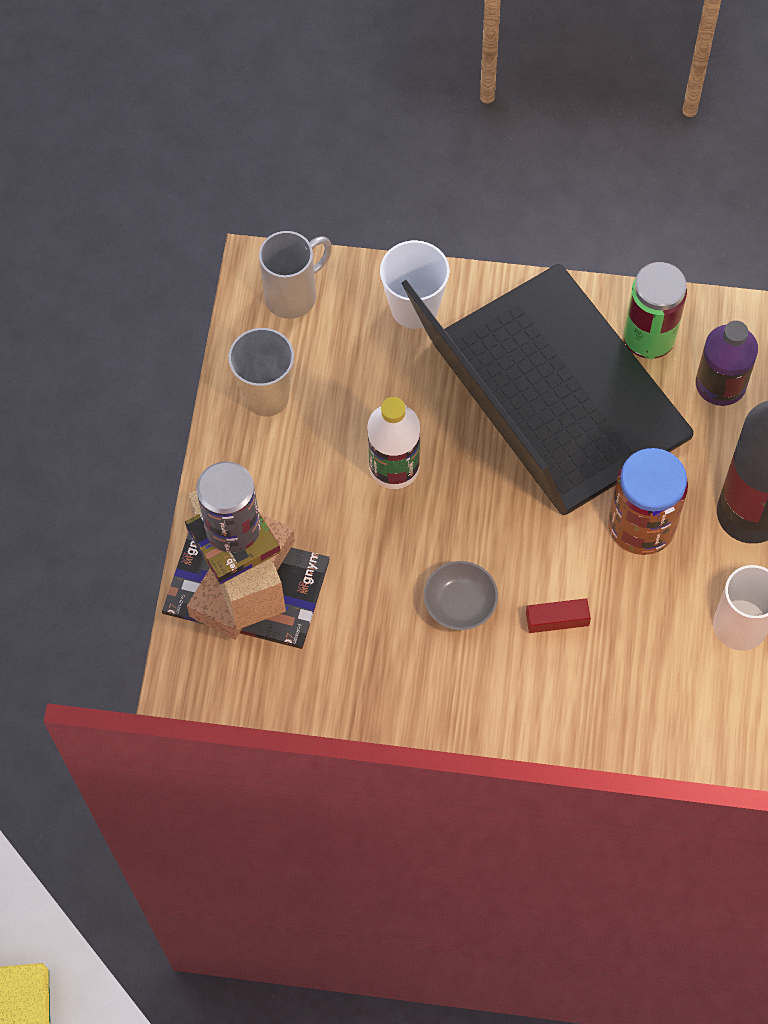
> What distance is there between the mug near [290, 272] and the bottle near [394, 444]?
0.37 m
> Along the viewing direction, how far away is point [245, 178]?
3.79 m
> Point [611, 476] is how far from the camera?
2.65 m
> Estimate how far from the lens the block near [558, 615] is.
2.56 m
> is the mug near [290, 272] behind the can near [228, 506] depth-wise
Reply YES or NO.
YES
> How far apart, point to point, are the block near [558, 615] and the can near [228, 506]?
0.47 m
> Camera distance of point [584, 403]?
2.70 m
> Given point [573, 821] and the bottle near [394, 444], return the one closer to the camera.
point [573, 821]
